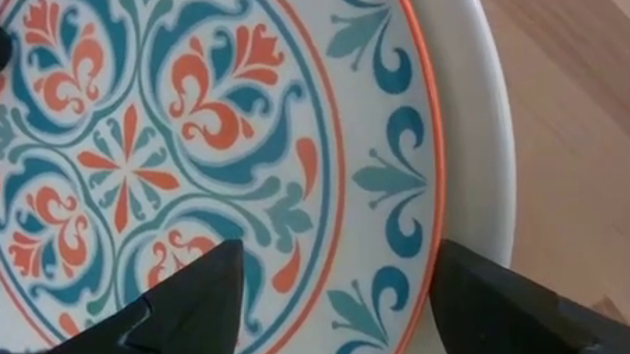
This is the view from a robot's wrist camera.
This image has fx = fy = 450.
What distance separates the point at (227, 311) from the camera? Tell me briefly.
=> It's 8.8 centimeters away.
I need the actual distance from the point at (549, 36) to the point at (287, 17), not the on-screen one. Tell me briefly.
=> The distance is about 6.3 centimeters.
Distance of the point at (287, 17) from the lens? Tell me briefly.
=> Approximately 11.4 centimeters.
quick check: the point at (42, 297) or the point at (212, 73) closer to cam? Tell me briefly.
=> The point at (212, 73) is closest.
Let me check the distance from the point at (227, 311) to the point at (42, 297). Tell me briefly.
=> roughly 10.3 centimeters
I'd like the distance from the camera to the point at (307, 63). Tell me briefly.
=> Approximately 11.4 centimeters.
What's the camera's distance to the point at (549, 36)? Tell me briefly.
=> It's about 10.8 centimeters away.
is the point at (227, 53) further away than 24 centimeters from cam
=> No.
